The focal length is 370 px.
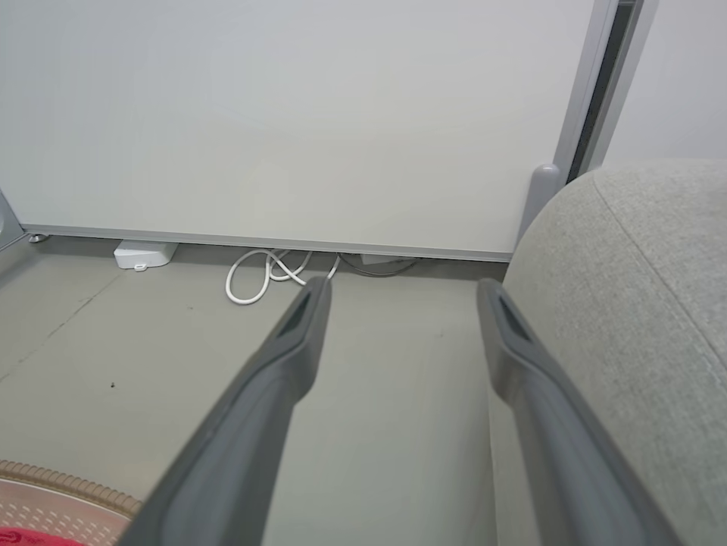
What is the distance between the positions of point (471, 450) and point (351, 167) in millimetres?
435

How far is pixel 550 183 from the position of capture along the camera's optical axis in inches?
21.38

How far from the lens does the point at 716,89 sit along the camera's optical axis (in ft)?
1.423

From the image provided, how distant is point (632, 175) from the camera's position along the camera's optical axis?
0.801ft

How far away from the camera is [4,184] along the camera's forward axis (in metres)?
0.704

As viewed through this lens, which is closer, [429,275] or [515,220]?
[515,220]

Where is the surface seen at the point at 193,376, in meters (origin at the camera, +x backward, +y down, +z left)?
(-0.550, 0.146, 0.239)

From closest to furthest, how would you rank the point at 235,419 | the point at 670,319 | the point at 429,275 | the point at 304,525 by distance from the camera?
the point at 235,419 < the point at 670,319 < the point at 304,525 < the point at 429,275

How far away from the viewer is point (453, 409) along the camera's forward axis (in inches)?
19.22

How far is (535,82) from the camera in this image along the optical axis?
47.1 cm

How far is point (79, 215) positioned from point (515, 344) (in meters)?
0.855

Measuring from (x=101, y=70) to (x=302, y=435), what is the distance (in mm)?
581

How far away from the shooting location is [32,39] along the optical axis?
0.542m

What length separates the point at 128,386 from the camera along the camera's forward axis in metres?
0.541

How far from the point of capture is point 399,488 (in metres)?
0.414

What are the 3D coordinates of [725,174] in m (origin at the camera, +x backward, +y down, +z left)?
(-0.211, -0.065, -0.237)

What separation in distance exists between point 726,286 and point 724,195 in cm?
8.9

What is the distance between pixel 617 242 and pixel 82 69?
71.2 cm

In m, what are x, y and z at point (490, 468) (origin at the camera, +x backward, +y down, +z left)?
(-0.423, 0.231, -0.149)

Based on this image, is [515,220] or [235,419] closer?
[235,419]

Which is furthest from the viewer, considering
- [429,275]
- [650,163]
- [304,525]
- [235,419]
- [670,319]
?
[429,275]

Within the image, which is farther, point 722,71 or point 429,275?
point 429,275

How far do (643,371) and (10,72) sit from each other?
0.848 metres
